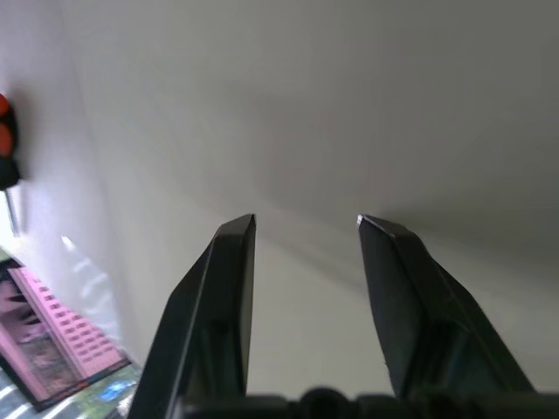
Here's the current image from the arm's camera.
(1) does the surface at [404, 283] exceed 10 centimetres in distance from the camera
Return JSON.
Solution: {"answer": false}
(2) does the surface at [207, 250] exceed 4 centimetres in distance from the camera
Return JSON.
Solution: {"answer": true}
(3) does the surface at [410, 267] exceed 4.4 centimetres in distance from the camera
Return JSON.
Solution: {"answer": true}
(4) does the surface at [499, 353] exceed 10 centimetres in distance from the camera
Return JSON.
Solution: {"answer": false}
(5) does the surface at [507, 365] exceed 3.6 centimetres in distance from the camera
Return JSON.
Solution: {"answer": true}
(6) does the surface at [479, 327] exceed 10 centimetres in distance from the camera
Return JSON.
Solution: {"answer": false}
